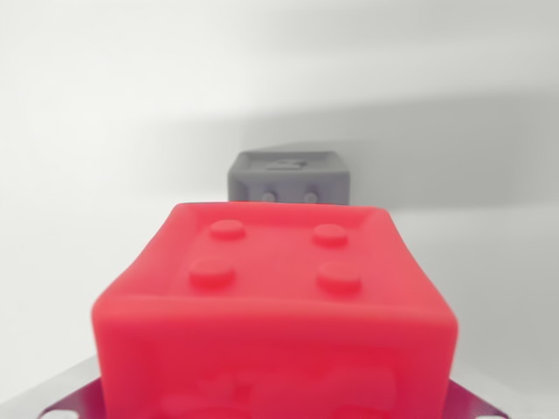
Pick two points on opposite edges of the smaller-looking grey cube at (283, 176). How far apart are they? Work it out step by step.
Actual size ~ 5.4 cm
Opposite edges: (227, 176), (349, 178)
Size in the image = sqrt((349 - 227)**2 + (178 - 176)**2) = 122 px
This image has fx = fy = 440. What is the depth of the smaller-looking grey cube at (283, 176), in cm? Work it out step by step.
Distance = focal length * actual size / size in the image = 440 * 5.4 / 122 = 19.5 cm
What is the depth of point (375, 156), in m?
0.246
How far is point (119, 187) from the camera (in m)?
0.252
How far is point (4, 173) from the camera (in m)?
0.250
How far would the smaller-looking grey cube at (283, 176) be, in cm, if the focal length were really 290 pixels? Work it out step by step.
Distance = focal length * actual size / size in the image = 290 * 5.4 / 122 = 12.8 cm
